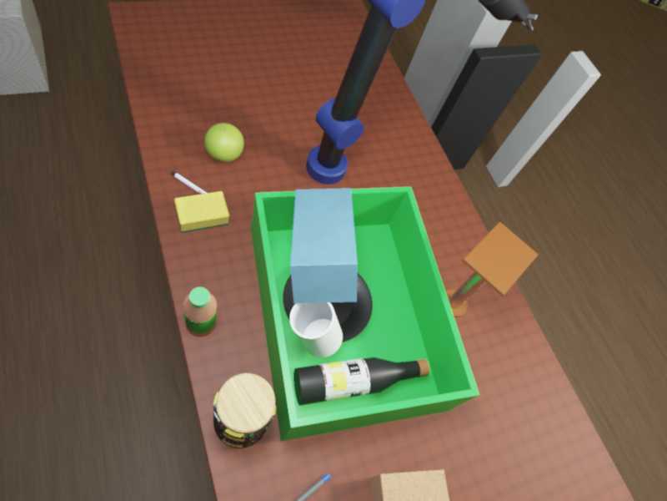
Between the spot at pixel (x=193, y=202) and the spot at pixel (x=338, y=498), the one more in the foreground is the spot at pixel (x=338, y=498).
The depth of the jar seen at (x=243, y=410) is 0.682 metres.
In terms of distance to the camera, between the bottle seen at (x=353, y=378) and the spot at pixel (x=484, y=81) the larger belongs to the spot at pixel (x=484, y=81).
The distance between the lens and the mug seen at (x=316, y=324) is 0.866 metres.
